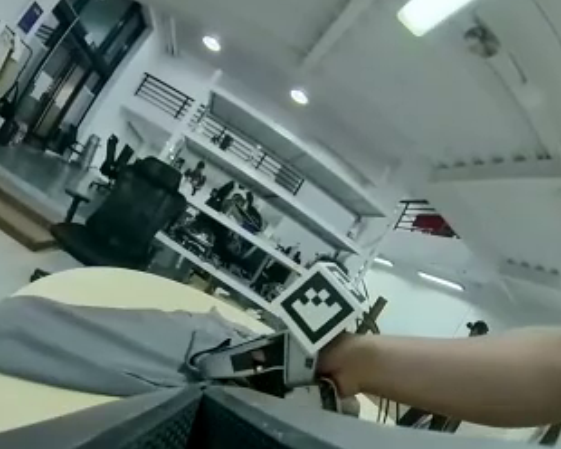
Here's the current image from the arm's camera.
In this image, the depth of the shirt near (66, 335) is roughly 0.22 m.
The scene depth at the point at (221, 145) is 2.25 m.
The distance between the lens and the point at (247, 312) is 2.10 m.
Along the camera's viewing axis, the point at (20, 127) is 3.08 m out.
In this image, the depth of the point at (301, 326) is roughly 0.26 m.
Depth-wise, the point at (326, 180) exceeds the point at (96, 386) by 2.40 m.
The point at (332, 69) is at a depth of 2.72 m.
